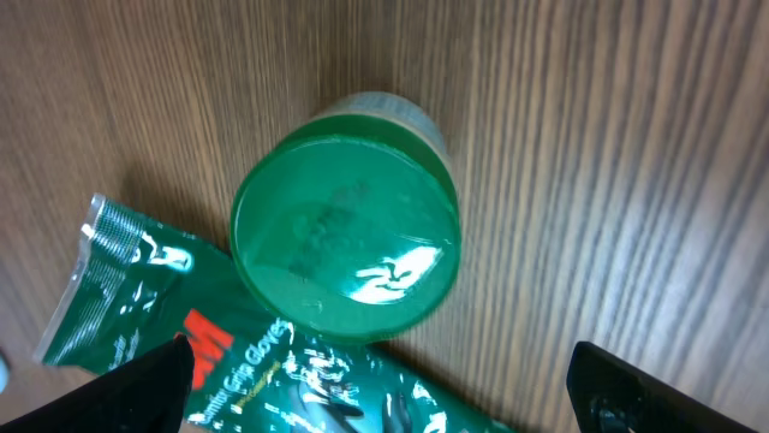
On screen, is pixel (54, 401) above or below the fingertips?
In the photo, pixel (54, 401) is below the fingertips.
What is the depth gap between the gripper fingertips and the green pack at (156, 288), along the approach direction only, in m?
Around 0.104 metres forward.
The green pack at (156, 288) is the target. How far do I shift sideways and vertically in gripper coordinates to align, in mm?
Shift 124 millimetres to the left and 54 millimetres down.
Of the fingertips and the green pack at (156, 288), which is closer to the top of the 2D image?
The green pack at (156, 288) is nearer the top of the 2D image than the fingertips.
